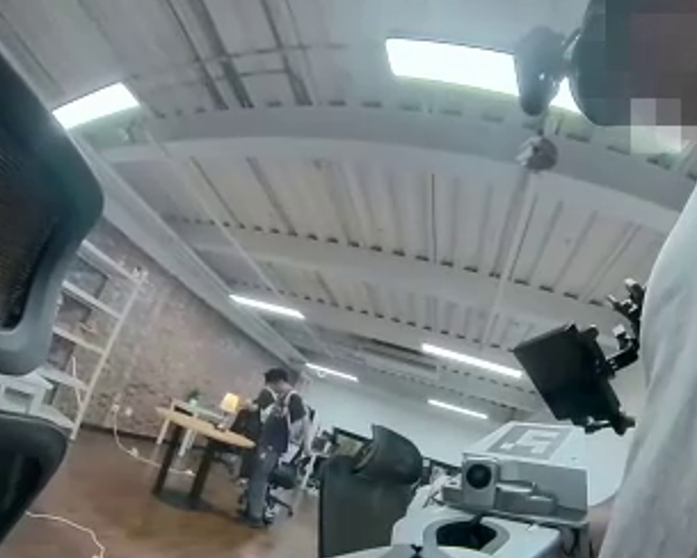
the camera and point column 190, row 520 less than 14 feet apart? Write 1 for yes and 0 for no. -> 1
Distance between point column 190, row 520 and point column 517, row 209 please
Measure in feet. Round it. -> 12
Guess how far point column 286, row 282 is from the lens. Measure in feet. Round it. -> 17
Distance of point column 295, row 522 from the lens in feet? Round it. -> 10
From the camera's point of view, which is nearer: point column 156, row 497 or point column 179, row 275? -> point column 156, row 497
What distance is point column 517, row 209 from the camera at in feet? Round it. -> 8
